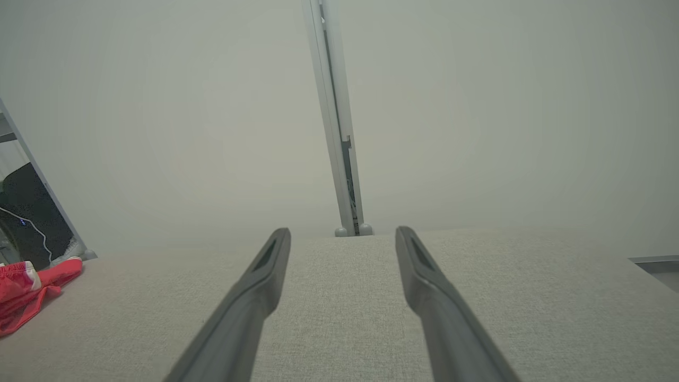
What's the camera depth reading for point (301, 84)?
=> Seen from the camera, point (301, 84) lies at a depth of 64.5 centimeters.
Please report the distance between the lens and point (384, 327).
=> The z-distance from the camera to point (384, 327) is 27.3 centimeters.
How far does point (381, 156) lie from the point of view of this shot?
=> The camera sees point (381, 156) at a depth of 69.3 centimeters.
Who's farther from the camera here, point (323, 152) or point (290, 285)?
=> Between point (290, 285) and point (323, 152), the one that lies farther from the camera is point (323, 152).
Compared with point (408, 368), is point (93, 367) closer to the camera? Yes or no?
=> No.
What is the Euclidean distance between point (408, 368) and point (290, 285)?
=> A string stretched from point (408, 368) to point (290, 285) would measure 18.5 centimeters.
